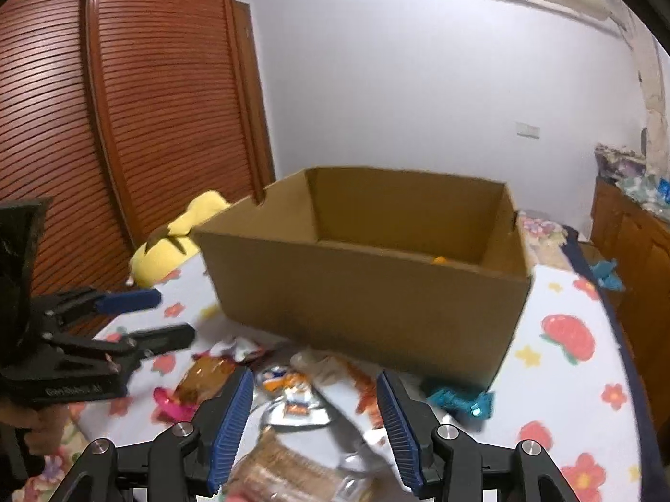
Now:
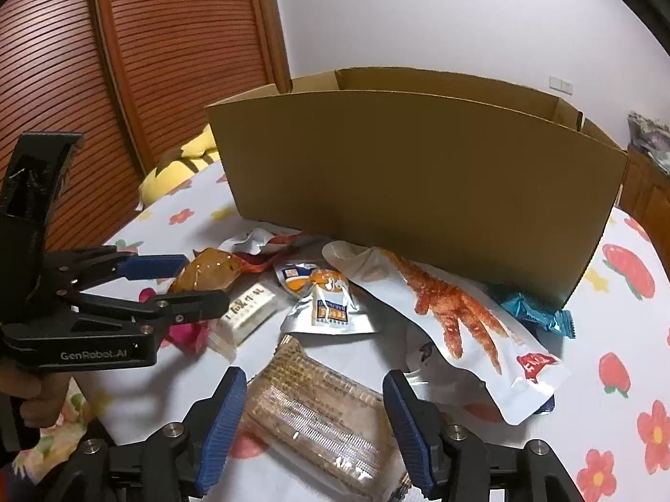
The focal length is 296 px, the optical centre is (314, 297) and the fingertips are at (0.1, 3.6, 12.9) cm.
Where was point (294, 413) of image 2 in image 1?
[272, 481]
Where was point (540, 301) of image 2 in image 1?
[463, 390]
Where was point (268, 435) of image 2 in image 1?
[255, 495]
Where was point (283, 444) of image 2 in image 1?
[266, 501]
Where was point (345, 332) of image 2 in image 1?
[306, 423]
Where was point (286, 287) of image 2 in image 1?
[264, 388]
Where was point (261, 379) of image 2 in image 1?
[249, 459]
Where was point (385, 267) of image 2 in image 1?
[338, 372]
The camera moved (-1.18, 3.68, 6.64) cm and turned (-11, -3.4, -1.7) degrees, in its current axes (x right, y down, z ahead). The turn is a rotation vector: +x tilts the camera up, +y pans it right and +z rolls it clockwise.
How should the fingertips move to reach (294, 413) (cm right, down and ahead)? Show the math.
Same point in image 1: (272, 481)
Lens distortion: too large to triangulate
Depth ≈ 12.6 cm
Right of the camera ≈ -0.9 cm
Down from the camera ≈ 5.2 cm
From the fingertips = (right, down, depth) − fingertips = (-0.9, 5.2, 12.6) − (0.1, 3.6, 12.9) = (-1.0, 1.6, -0.3) cm
Between the fingers? maybe
